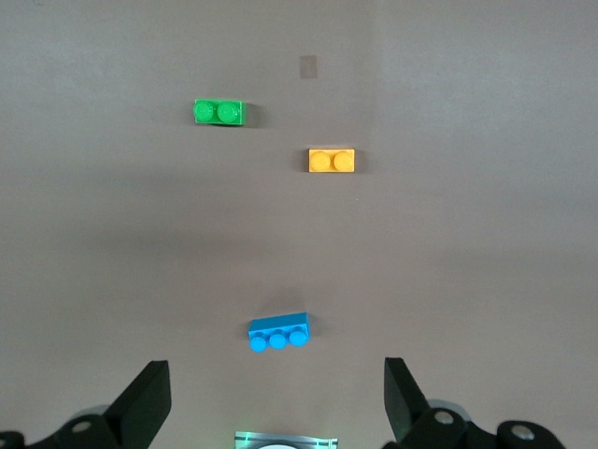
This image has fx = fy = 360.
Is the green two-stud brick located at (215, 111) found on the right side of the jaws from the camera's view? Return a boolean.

false

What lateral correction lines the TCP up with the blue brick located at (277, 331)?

left by 3.0 cm

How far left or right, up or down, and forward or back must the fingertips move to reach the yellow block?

right by 6.1 cm, up by 12.6 cm, forward by 33.9 cm

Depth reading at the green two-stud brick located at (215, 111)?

47.9 cm

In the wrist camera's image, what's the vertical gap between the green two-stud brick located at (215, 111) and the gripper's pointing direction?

up by 18.9 cm

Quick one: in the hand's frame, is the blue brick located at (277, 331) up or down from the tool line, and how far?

down by 13.8 cm

